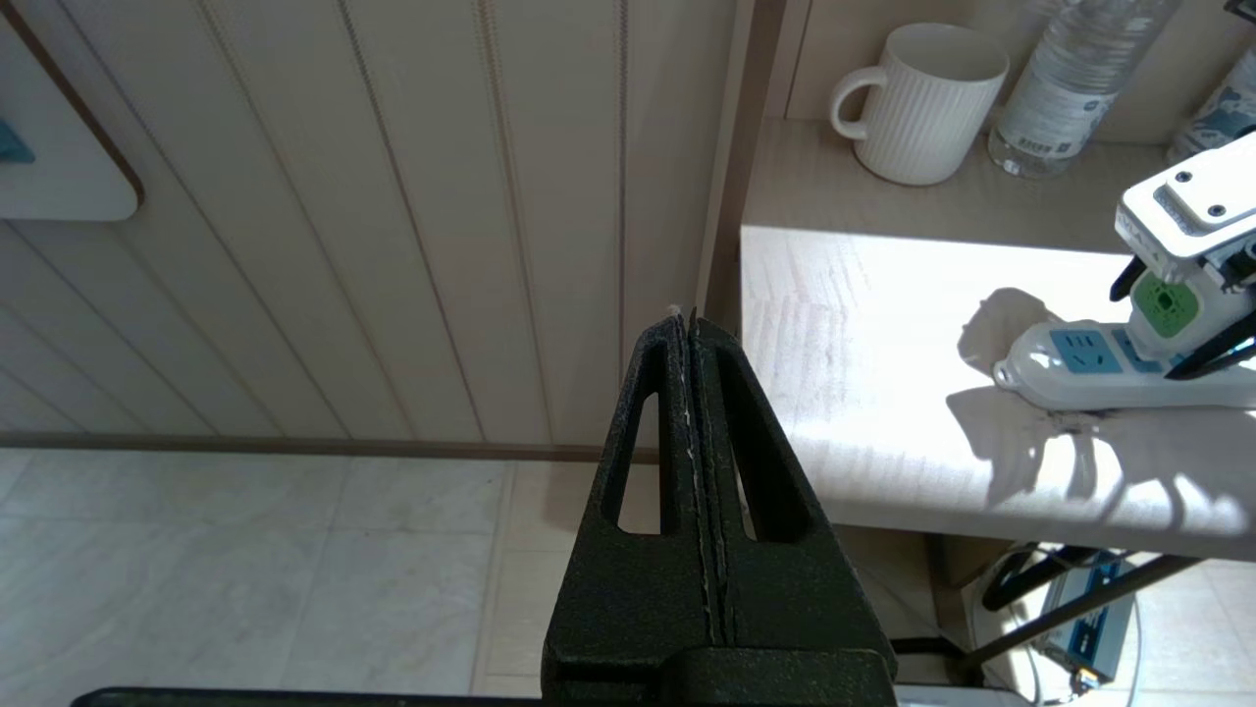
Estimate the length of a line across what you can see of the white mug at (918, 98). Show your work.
Real size ≈ 10.5 cm
Edge pixels: (862, 68), (978, 130)
Size in pixels = √((978 - 862)² + (130 - 68)²) = 132 px
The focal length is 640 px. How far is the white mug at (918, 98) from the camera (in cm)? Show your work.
Depth = focal length × real size / size in pixels = 640 × 10.5 / 132 = 50.9 cm
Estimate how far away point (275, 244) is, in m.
0.73
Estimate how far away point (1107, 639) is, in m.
0.98
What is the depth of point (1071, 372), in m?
0.38
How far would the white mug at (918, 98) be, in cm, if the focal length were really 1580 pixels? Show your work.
Depth = focal length × real size / size in pixels = 1580 × 10.5 / 132 = 125.7 cm
